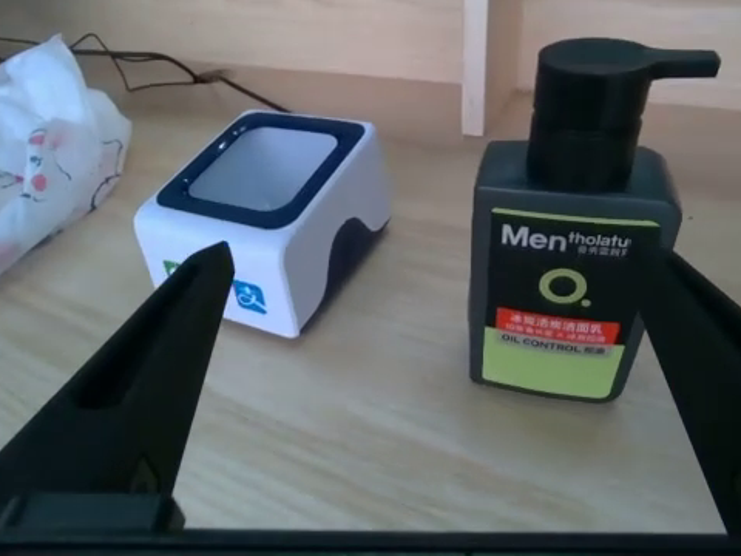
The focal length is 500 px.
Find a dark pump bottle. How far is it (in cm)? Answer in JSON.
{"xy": [576, 198], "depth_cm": 15.2}
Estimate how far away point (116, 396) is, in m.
0.082
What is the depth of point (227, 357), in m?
0.251
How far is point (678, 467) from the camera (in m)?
0.187
